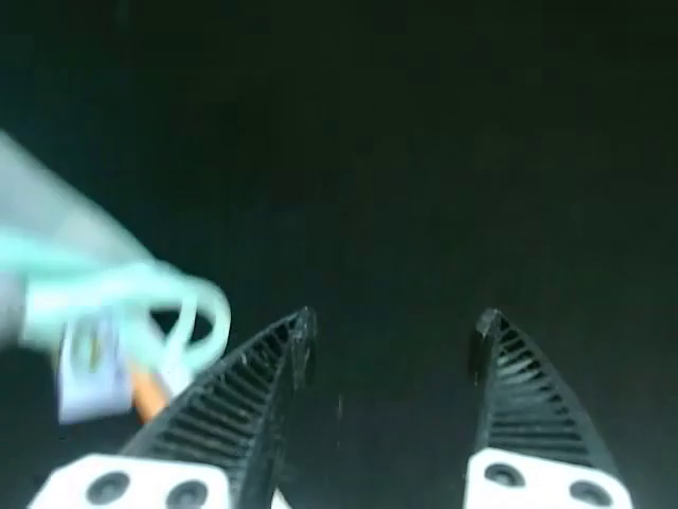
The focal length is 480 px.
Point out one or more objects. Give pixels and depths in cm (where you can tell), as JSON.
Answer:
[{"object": "black table", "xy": [445, 148], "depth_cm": 28.1}, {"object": "teal zip pull ring", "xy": [195, 314]}]

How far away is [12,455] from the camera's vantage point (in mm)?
247

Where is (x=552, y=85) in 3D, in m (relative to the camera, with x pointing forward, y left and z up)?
(0.287, -0.120, 0.101)

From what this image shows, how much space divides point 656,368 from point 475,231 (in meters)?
0.126

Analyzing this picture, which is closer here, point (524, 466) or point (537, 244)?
point (524, 466)

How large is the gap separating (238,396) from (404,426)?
0.178m

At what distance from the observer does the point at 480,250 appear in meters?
0.273

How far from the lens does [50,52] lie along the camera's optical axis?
27.7 centimetres

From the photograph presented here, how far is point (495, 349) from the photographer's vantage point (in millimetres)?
112

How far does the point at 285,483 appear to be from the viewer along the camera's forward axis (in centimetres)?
25.0

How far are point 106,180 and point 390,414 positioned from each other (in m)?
0.202

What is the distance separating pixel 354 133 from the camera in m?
0.279

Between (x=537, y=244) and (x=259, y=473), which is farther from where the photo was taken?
(x=537, y=244)

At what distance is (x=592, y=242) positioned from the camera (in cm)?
27.7

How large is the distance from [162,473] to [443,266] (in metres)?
0.215

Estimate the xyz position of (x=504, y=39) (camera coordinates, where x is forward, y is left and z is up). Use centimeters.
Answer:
(29.0, -9.2, 13.0)

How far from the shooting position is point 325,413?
256 millimetres
